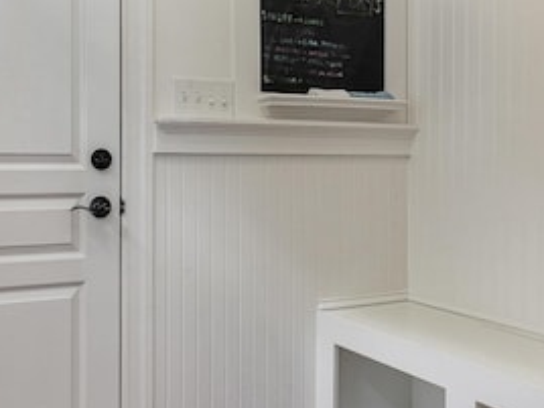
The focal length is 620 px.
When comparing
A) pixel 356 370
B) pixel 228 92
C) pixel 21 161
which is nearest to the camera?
pixel 21 161

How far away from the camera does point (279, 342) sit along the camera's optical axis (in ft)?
7.00

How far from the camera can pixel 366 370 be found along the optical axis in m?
2.36

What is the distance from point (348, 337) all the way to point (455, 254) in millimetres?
491

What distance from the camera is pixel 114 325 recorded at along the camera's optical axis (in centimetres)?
184

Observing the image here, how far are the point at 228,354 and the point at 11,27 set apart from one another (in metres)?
1.21

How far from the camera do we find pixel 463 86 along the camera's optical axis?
2207 mm

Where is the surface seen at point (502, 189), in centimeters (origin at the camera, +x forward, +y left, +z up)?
(211, -72, 5)

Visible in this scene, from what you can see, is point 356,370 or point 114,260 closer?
point 114,260

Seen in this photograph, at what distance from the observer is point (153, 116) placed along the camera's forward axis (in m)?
1.84

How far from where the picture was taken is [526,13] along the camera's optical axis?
1.99 m

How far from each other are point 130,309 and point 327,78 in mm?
1029

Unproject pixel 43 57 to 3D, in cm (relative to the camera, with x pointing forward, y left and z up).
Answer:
(168, 66, 42)

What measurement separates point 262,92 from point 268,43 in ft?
0.54

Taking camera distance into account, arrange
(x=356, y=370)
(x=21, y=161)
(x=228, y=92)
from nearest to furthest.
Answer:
(x=21, y=161) → (x=228, y=92) → (x=356, y=370)

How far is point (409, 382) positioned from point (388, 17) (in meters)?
1.36

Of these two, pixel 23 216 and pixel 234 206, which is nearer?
pixel 23 216

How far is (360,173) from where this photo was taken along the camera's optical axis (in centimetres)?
229

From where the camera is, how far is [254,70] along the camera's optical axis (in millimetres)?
2033

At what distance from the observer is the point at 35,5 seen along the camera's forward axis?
1657 millimetres

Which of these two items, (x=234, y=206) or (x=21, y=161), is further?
(x=234, y=206)

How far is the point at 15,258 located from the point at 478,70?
1592 millimetres

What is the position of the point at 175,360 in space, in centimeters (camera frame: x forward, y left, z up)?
(193, 31, -48)
